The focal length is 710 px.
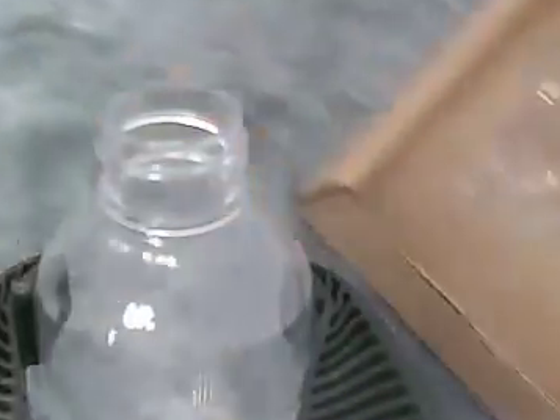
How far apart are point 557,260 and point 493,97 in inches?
2.46

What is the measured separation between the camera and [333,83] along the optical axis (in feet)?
0.831

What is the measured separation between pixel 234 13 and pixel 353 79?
0.049 metres

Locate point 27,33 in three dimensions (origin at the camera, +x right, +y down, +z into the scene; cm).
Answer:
(-8.7, -6.1, 23.4)

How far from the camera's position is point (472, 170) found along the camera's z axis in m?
0.263

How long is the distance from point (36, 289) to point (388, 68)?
17.0 centimetres

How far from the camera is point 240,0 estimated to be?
0.250m

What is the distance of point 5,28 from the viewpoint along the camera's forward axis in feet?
0.762

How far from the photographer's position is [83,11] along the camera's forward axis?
239mm

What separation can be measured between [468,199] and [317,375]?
6.62 inches

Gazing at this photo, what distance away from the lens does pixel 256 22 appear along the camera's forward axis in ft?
0.821

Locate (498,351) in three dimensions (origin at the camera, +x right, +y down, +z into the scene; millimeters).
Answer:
(63, 41, 219)

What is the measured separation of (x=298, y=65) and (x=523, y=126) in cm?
8.6

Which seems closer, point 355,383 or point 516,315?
point 355,383

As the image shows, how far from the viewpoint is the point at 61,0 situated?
0.778 ft

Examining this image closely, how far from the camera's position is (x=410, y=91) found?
25.9 cm

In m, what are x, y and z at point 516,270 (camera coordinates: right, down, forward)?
(0.083, 0.021, 0.263)

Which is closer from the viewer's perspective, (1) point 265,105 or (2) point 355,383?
(2) point 355,383

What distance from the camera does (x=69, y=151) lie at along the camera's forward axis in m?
0.233

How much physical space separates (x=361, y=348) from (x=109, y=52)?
0.539 ft
